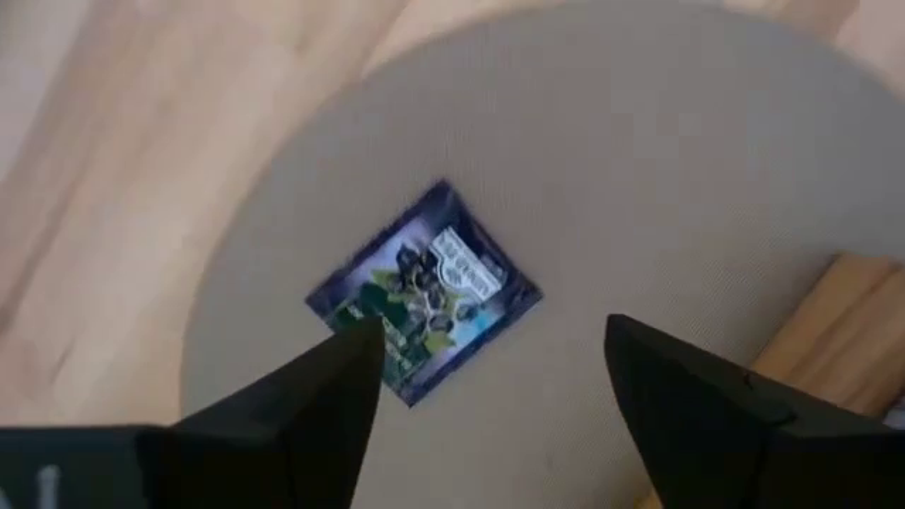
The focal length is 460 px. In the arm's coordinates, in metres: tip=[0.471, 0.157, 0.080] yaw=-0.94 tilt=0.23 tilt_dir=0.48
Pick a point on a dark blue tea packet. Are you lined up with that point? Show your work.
Dark blue tea packet: pixel (431, 277)
Where the gripper would land: (475, 281)
Gap right in the picture ≈ -0.017 m
Gap up in the picture ≈ 0.002 m
Picture right, in the arm's axes = (cos(yaw), sin(yaw)) = (cos(-0.94), sin(-0.94)) = (0.590, -0.808)
Picture up, in the arm's axes = (-sin(yaw), cos(yaw)) = (0.808, 0.590)
Move = gap right × picture right + gap up × picture up = -0.017 × (0.590, -0.808) + 0.002 × (0.808, 0.590) = (-0.008, 0.015) m
Target = tip + move = (0.471, 0.157) + (-0.008, 0.015) = (0.463, 0.172) m
Length of the move = √((-0.008)² + 0.015²) = 0.017 m
Lined up (within 0.02 m)? 0.017 < 0.02, so yes
